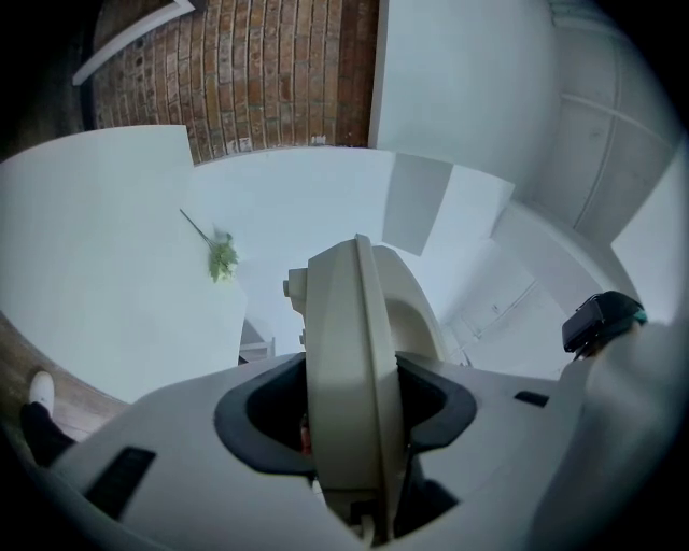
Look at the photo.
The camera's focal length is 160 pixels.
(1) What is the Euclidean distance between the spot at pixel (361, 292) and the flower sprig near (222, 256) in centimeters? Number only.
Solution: 42.9
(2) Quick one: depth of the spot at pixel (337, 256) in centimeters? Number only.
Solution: 11.4
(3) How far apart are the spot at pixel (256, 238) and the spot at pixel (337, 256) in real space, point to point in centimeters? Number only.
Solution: 36.9
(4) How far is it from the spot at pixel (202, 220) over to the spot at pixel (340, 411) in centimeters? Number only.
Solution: 40.9
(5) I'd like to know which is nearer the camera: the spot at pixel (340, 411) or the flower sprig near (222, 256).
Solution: spot at pixel (340, 411)
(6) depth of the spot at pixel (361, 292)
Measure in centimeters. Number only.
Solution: 10.1
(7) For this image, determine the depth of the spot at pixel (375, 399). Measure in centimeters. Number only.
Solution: 6.8
